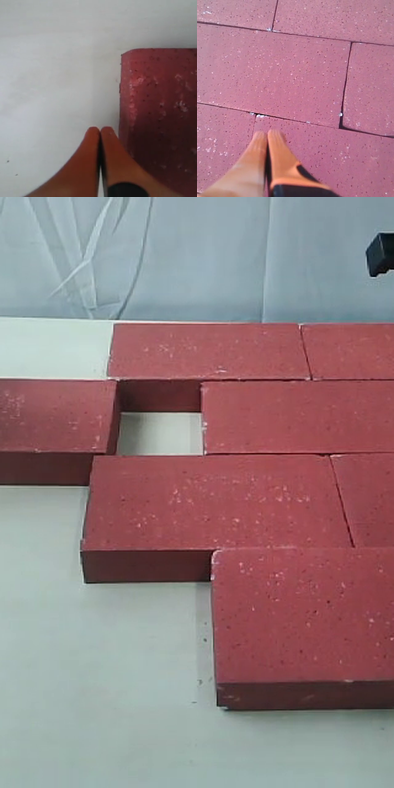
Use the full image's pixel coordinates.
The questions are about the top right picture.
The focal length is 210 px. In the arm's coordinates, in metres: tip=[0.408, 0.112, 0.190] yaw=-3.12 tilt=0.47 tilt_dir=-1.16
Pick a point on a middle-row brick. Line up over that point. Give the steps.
Middle-row brick: at (266, 75)
Going straight down, the gripper lands at: (289, 124)
Offset right in the image ≈ -0.034 m
Offset up in the image ≈ 0.068 m
Image right, in the arm's axes = (cos(yaw), sin(yaw)) = (cos(-3.12), sin(-3.12)) = (-1.000, -0.022)
Image up, in the arm's axes = (-sin(yaw), cos(yaw)) = (0.022, -1.000)
Move = offset right × image right + offset up × image up = -0.034 × (-1.000, -0.022) + 0.068 × (0.022, -1.000) = (0.035, -0.067) m
Target = tip + move = (0.408, 0.112) + (0.035, -0.067) = (0.443, 0.045) m
Distance to move = √(0.035² + (-0.067)²) = 0.076 m
Lined up to begin with (within 0.02 m)? 0.076 ≥ 0.02, so no
